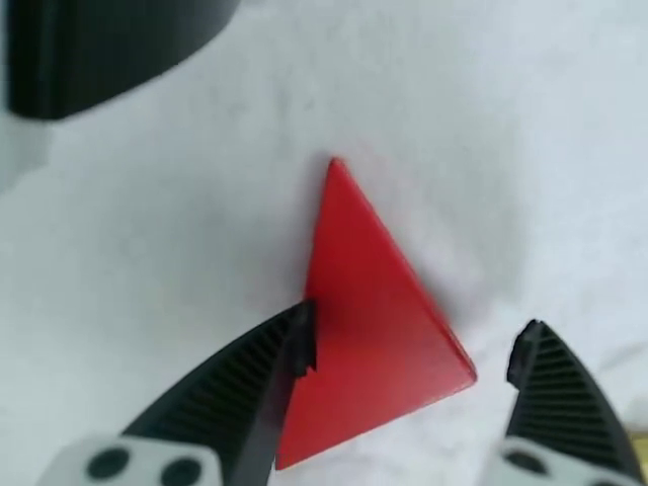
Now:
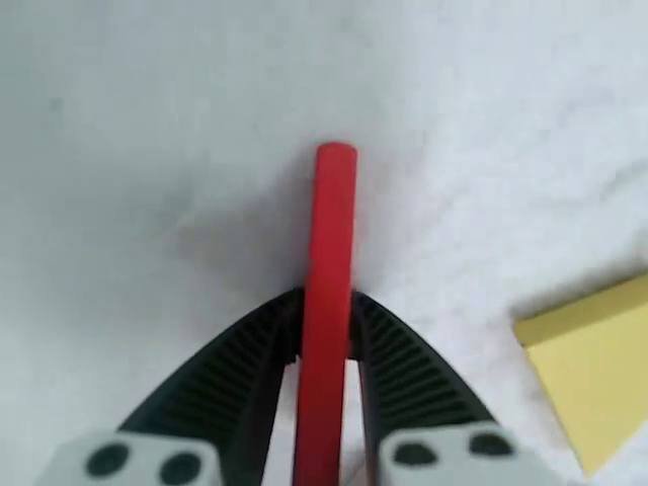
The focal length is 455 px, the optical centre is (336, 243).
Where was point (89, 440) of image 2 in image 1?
on the gripper
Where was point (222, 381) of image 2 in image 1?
on the gripper
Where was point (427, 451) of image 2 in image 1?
on the gripper
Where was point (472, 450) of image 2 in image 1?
on the gripper
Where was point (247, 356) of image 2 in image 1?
on the gripper
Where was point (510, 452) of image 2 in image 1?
on the gripper
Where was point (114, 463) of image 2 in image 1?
on the gripper
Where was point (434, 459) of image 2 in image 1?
on the gripper
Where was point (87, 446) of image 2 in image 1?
on the gripper
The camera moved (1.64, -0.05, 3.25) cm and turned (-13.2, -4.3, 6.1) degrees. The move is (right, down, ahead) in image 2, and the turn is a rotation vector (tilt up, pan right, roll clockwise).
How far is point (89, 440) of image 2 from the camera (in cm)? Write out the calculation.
In image 1: it moves with the camera, so can't triangulate
Depth by eye ≈ 7.7 cm
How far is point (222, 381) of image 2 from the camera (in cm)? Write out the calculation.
In image 1: it moves with the camera, so can't triangulate
Depth by eye ≈ 9.5 cm
